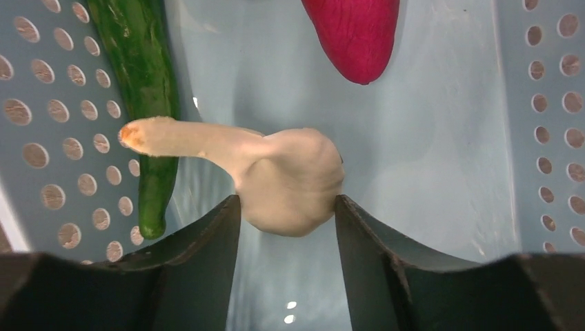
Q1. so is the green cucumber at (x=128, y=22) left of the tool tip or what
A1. Yes

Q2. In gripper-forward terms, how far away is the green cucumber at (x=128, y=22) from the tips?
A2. 5.1cm

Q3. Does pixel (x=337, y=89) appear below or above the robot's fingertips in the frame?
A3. Above

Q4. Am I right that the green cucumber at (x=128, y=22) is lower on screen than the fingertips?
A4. No

